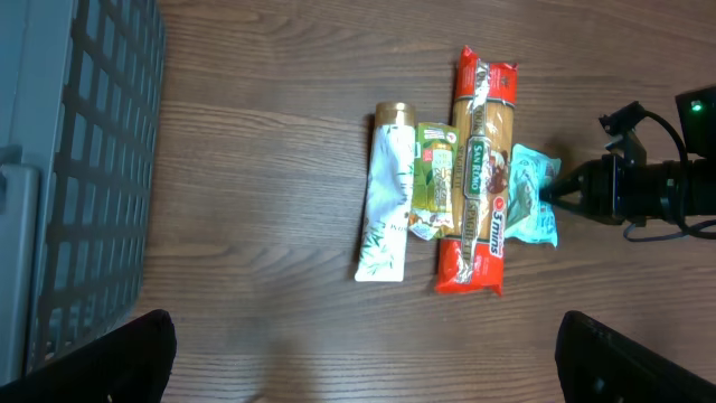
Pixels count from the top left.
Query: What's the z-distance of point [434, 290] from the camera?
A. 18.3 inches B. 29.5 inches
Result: A.
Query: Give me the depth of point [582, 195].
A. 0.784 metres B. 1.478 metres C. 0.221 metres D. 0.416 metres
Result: D.
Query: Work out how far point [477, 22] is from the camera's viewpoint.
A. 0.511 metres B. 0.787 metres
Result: A.
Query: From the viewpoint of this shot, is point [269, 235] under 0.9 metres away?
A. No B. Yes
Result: B.
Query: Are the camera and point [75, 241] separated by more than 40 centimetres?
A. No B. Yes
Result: A.
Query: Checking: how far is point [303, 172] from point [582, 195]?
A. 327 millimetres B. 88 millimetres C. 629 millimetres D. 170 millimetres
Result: A.
